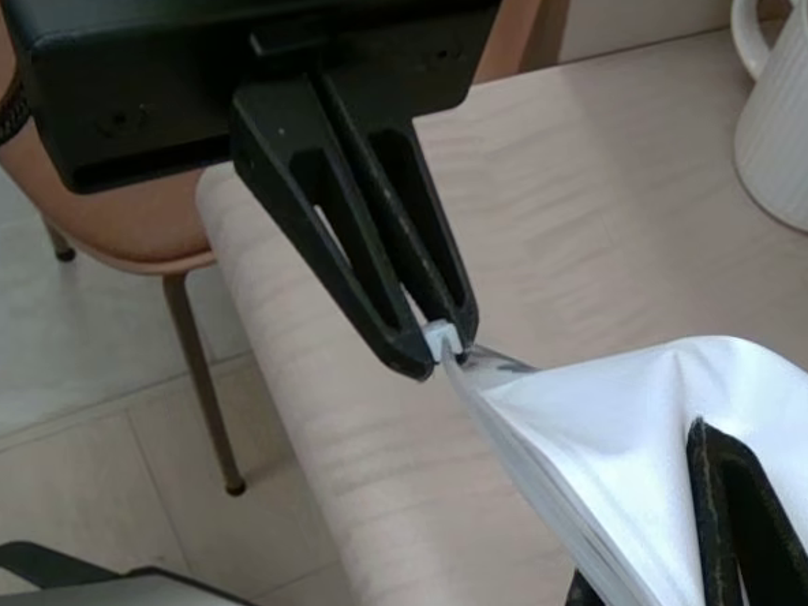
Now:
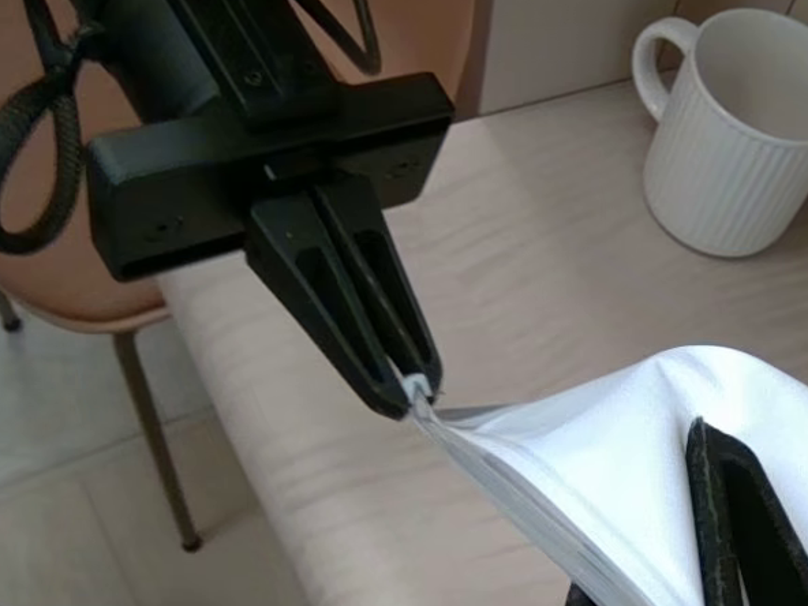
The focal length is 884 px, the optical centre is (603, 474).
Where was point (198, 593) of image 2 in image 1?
[241, 538]
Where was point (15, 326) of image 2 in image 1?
[68, 256]
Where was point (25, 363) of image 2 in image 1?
[76, 295]
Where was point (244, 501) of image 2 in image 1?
[289, 447]
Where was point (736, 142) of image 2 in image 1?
out of view
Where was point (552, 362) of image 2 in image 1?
[625, 343]
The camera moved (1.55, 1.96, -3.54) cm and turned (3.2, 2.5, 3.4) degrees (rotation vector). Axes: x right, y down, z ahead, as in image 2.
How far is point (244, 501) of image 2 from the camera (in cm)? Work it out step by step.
Match in image 1: (289, 447)
Lens distortion: small
Corrected for the turn = (289, 447) rotated by (-3.2, -2.5, -3.4) degrees = (245, 516)
Disparity in y = 516 - 501 = 15 px
Pixels from centre = 516 - 474 = 42 px
Depth = (focal length × move down - pixels from centre × move ahead) / disparity = (884 × 1.96 - 42 × (-3.54)) / 15 = (1732.64 - (-148.68)) / 15 = 1881.32 / 15 = 125.4 cm
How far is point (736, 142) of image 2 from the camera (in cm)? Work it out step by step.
Match in image 1: out of view, so can't triangulate
Estimated depth ≈ 43.7 cm
